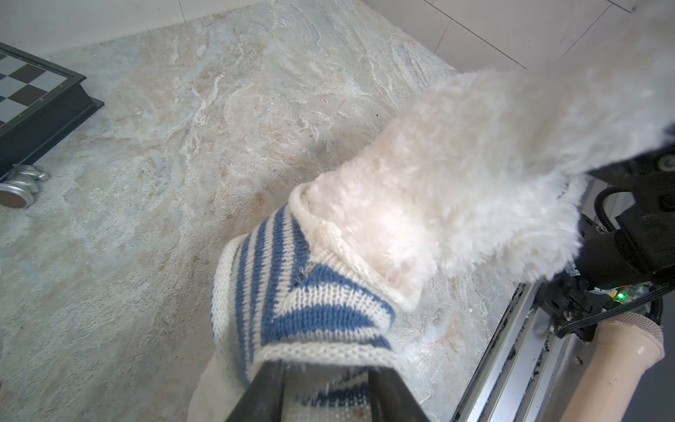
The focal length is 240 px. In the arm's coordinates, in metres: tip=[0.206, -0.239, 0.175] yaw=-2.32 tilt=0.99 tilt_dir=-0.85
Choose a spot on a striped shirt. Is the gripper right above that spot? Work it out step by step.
Striped shirt: at (292, 292)
Going straight down, the gripper lands at: (323, 361)
Gap right in the picture ≈ -0.014 m
Gap up in the picture ≈ 0.022 m
Picture right, in the arm's axes = (cos(yaw), sin(yaw)) = (cos(-2.32), sin(-2.32)) = (-0.681, -0.732)
Picture up, in the arm's axes = (-sin(yaw), cos(yaw)) = (0.732, -0.681)
Move = gap right × picture right + gap up × picture up = -0.014 × (-0.681, -0.732) + 0.022 × (0.732, -0.681) = (0.026, -0.005) m
New position = tip + move = (0.206, -0.239) + (0.026, -0.005) = (0.232, -0.244) m
Length of the move = √(0.026² + (-0.005)²) = 0.026 m
Lined up (within 0.02 m)? 0.026 ≥ 0.02, so no
